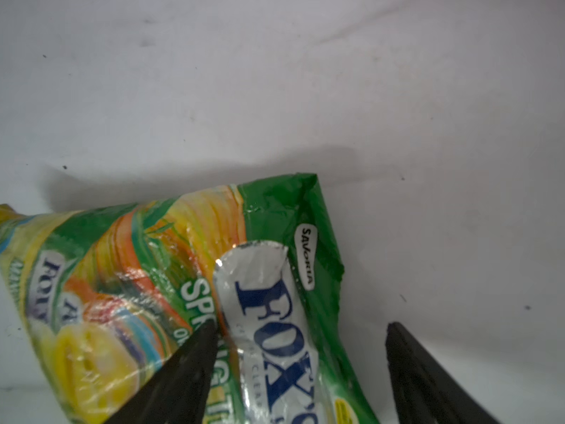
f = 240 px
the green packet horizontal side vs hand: Left
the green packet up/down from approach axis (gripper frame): Up: 30 millimetres
